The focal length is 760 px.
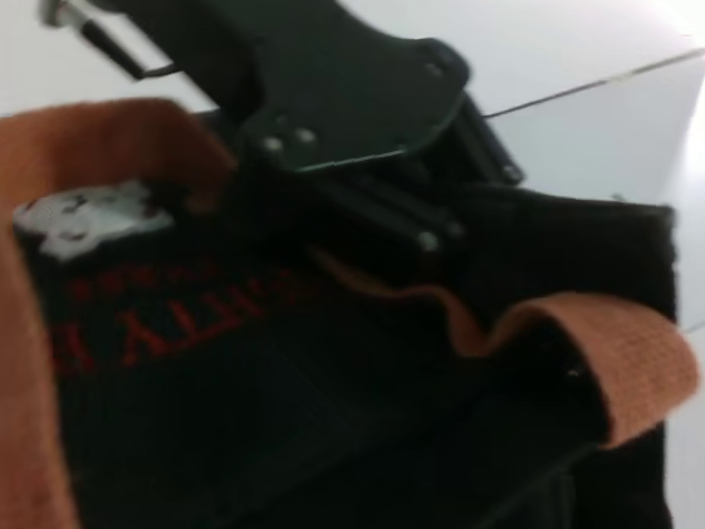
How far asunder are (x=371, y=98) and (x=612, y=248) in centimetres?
5.7

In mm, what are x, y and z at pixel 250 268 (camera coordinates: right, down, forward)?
(-19, 1, 144)

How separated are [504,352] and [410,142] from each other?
4.8 cm

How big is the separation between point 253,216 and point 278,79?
27 millimetres

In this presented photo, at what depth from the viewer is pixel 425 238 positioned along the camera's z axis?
0.145 meters

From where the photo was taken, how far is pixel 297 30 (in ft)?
0.525

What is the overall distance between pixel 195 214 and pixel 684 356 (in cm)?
9.5

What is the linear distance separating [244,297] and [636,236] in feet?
0.231

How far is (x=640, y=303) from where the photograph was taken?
13.7 centimetres

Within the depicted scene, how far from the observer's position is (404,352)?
0.440 feet

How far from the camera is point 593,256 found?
0.141 m

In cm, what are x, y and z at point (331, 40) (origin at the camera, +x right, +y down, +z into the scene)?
(-0.5, -4.8, 16.3)

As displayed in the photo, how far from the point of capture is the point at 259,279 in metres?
0.141

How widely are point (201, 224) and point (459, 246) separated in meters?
0.052

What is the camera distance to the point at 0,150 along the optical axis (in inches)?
5.34

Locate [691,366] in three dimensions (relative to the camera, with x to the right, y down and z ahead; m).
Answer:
(0.058, 0.017, 0.132)

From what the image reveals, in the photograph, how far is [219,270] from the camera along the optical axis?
0.463 feet

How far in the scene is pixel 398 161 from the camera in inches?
6.06
